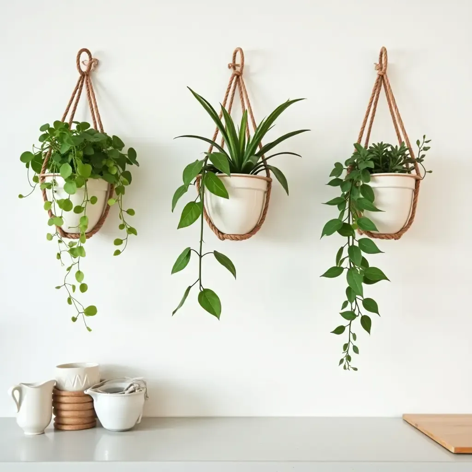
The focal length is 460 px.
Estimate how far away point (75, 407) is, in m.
1.13
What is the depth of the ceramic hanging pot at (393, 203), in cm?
113.8
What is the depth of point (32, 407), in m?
1.09
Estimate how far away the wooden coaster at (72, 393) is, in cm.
113.2
